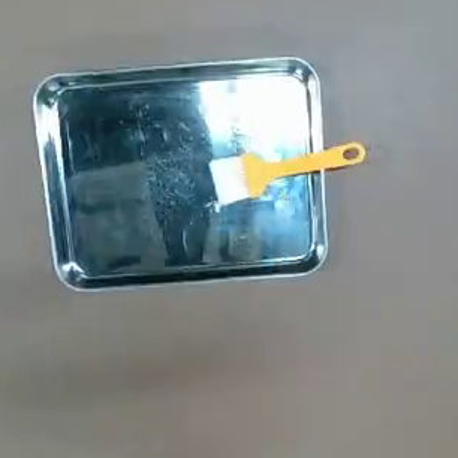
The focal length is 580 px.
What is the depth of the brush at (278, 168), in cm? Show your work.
Real size ≈ 14.5 cm
Edges: (215, 183), (363, 148)
Size in the image = √((363 − 215)² + (183 − 148)²) = 152 px
Depth = focal length × real size / size in the image = 580 × 14.5 / 152 = 55.3 cm
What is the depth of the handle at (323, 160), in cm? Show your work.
Real size ≈ 9.0 cm
Edges: (273, 173), (366, 150)
Size in the image = √((366 − 273)² + (173 − 150)²) = 96 px
Depth = focal length × real size / size in the image = 580 × 9.0 / 96 = 54.4 cm
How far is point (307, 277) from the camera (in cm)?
58.5
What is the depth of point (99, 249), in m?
0.57
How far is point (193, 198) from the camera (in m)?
0.57
